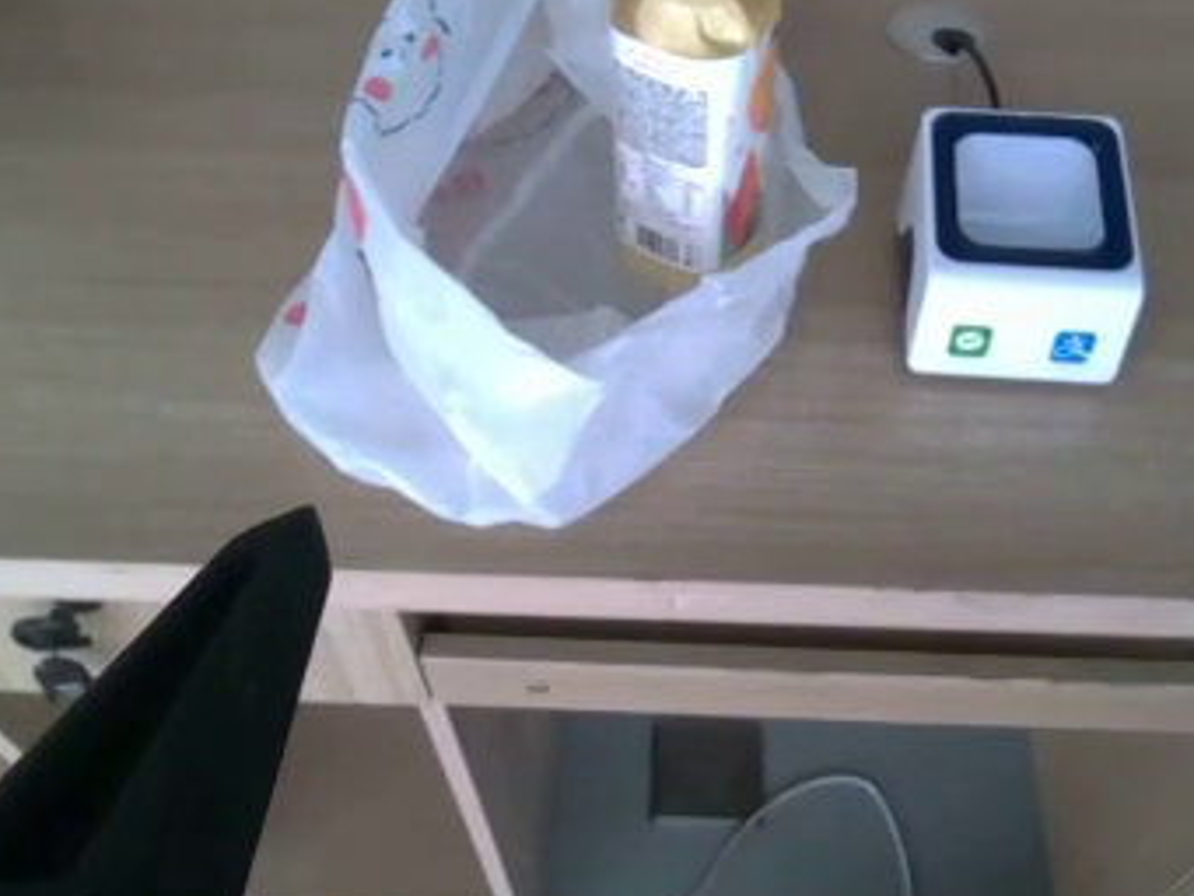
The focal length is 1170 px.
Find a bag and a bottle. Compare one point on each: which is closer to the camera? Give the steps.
Bag: at (495, 376), depth ~ 41.0 cm
Bottle: at (681, 57), depth ~ 45.2 cm
Comparison: 41.0 < 45.2
Closer to the camera: bag
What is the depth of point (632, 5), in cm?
45.1
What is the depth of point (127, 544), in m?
0.472
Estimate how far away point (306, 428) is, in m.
0.451
